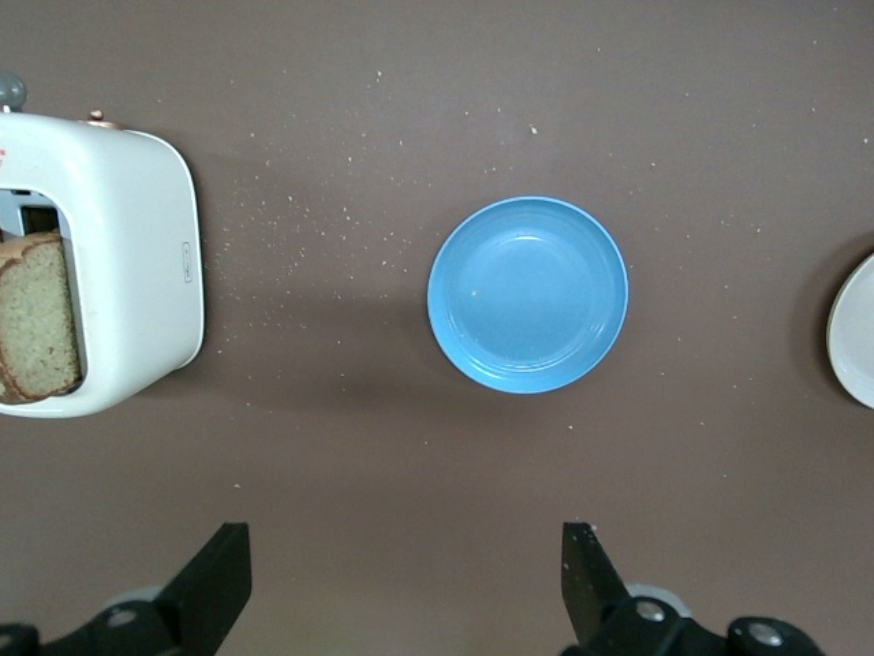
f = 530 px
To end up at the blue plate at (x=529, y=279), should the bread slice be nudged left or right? Right.
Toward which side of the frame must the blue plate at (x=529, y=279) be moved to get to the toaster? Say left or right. Left.
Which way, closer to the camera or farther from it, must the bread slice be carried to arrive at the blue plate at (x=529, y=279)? Farther.
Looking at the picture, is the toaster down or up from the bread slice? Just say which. Up.
